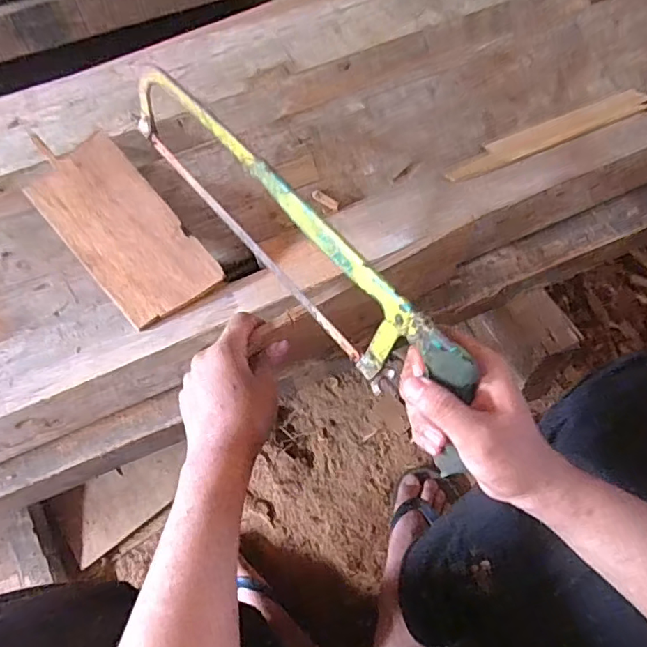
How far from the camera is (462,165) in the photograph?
684 millimetres

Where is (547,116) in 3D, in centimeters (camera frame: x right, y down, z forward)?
(30.8, -28.4, 72.9)

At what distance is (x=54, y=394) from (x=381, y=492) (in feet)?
1.589

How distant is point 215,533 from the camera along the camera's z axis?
0.352 metres

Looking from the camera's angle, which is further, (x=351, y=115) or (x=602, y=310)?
(x=602, y=310)

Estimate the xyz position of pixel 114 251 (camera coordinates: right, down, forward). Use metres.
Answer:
(-0.220, -0.075, 0.558)

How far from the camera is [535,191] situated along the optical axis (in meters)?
0.602

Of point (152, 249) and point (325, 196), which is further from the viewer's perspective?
point (325, 196)

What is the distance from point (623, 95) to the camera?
0.748 meters

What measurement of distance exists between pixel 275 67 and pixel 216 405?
0.545 metres

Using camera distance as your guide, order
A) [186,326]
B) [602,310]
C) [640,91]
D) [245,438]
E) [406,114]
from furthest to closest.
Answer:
[602,310] > [640,91] > [406,114] > [186,326] > [245,438]

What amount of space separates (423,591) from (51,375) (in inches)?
18.41

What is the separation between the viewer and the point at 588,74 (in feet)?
2.427

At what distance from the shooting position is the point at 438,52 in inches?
27.63

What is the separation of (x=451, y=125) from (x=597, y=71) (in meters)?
0.238

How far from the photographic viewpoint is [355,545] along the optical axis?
2.429 ft

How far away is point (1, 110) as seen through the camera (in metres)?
0.804

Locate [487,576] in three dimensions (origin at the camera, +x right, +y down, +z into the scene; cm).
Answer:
(16.9, 26.0, 52.5)

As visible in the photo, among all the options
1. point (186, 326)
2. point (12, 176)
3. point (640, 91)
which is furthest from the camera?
point (640, 91)

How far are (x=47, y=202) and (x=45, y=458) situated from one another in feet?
0.876

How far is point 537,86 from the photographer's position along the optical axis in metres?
0.716

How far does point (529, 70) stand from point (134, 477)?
0.807 metres

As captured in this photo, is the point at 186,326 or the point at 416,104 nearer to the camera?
the point at 186,326
